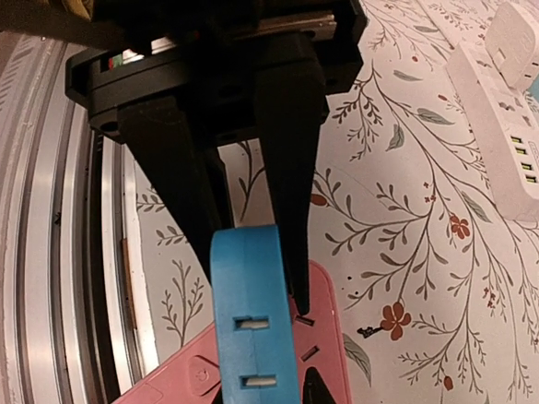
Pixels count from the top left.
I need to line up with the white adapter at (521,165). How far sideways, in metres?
Right by 0.161 metres
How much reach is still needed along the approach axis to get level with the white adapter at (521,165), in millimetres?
Around 90 millimetres
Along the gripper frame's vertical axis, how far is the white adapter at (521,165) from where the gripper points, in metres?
Up by 0.054 metres
